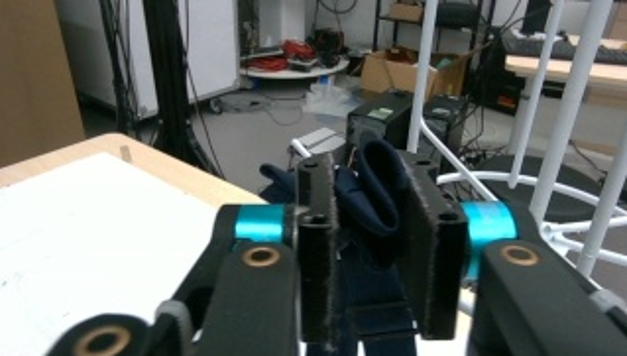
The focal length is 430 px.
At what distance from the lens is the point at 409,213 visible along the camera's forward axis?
0.310ft

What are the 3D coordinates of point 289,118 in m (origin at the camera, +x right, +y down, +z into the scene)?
(-0.139, -0.351, 2.540)

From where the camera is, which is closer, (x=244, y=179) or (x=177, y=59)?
(x=177, y=59)

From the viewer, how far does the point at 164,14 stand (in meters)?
1.294

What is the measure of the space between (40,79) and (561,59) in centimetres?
193.7

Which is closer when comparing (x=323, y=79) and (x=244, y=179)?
(x=244, y=179)

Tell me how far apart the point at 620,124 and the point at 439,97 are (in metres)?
0.676

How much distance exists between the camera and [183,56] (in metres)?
1.402

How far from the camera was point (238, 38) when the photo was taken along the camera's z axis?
278.8 cm

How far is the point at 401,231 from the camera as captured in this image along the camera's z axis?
101 millimetres

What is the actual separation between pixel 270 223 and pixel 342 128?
7.673 ft

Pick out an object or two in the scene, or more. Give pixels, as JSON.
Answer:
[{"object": "bow tie", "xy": [374, 199]}]

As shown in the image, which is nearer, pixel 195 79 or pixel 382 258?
pixel 382 258

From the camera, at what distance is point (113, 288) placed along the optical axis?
407mm

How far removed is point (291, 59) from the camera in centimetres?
294.6

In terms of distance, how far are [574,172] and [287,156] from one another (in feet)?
4.255

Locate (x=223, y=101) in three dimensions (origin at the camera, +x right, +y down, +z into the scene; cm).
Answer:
(-58.5, -49.8, 277.2)

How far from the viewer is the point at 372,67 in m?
2.670
